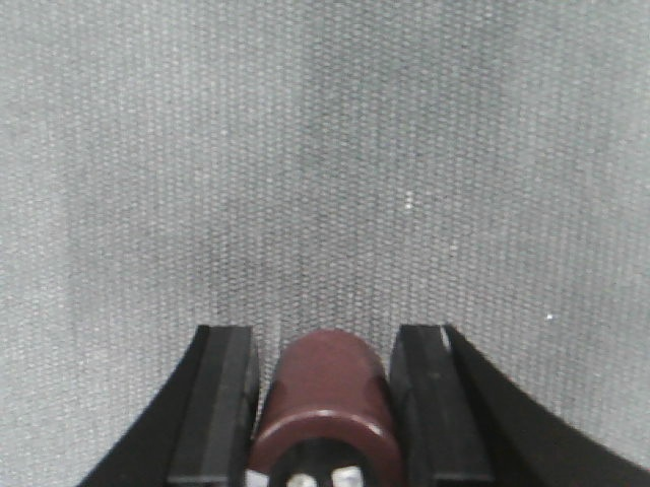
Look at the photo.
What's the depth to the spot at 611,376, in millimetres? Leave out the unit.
136
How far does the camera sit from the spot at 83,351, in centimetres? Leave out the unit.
14.1
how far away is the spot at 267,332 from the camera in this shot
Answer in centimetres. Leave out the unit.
13.7
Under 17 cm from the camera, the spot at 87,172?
Yes.
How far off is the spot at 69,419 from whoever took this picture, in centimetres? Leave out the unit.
14.4
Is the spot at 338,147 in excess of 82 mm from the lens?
Yes.
